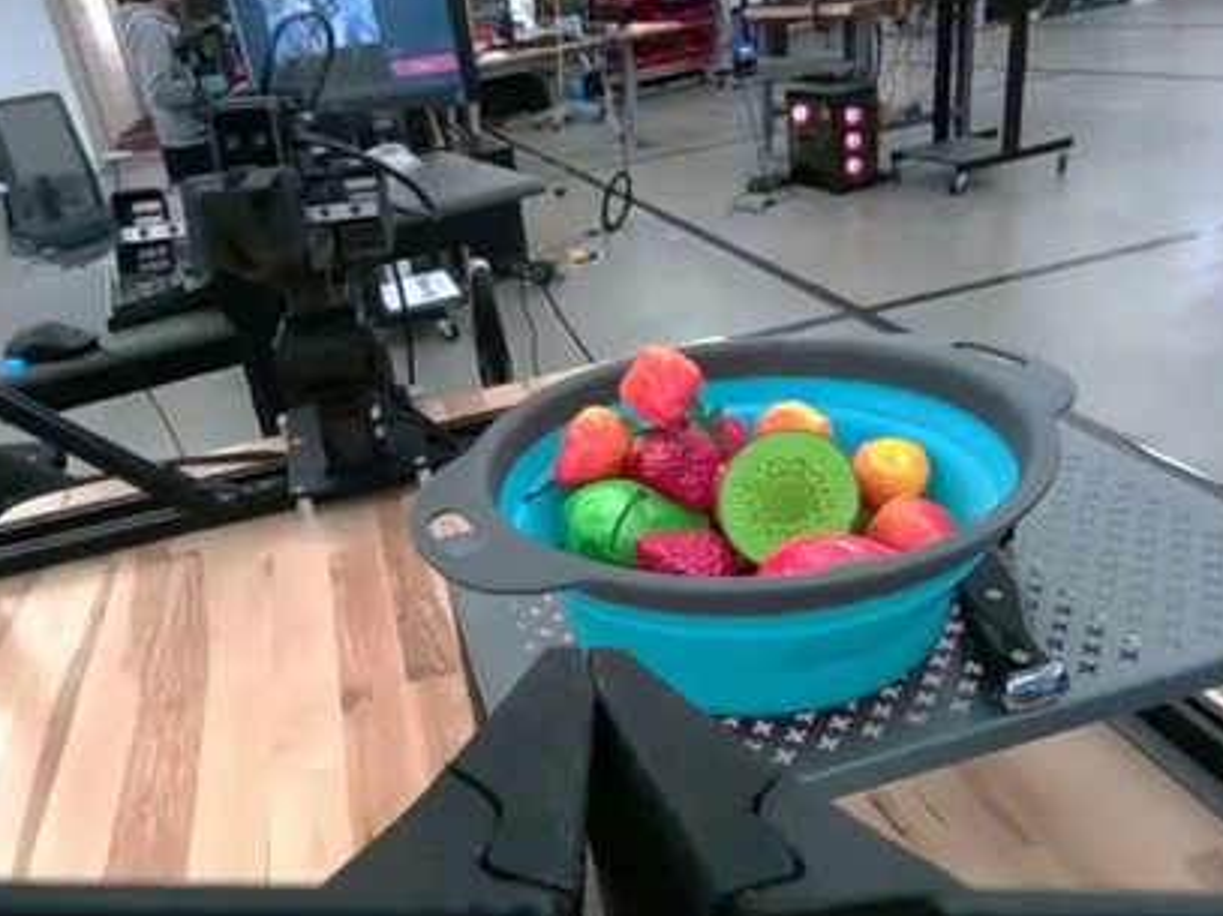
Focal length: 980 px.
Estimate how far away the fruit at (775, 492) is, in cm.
34.1
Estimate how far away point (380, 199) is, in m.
0.635
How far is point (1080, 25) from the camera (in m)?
6.516
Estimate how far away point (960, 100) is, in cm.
495.6
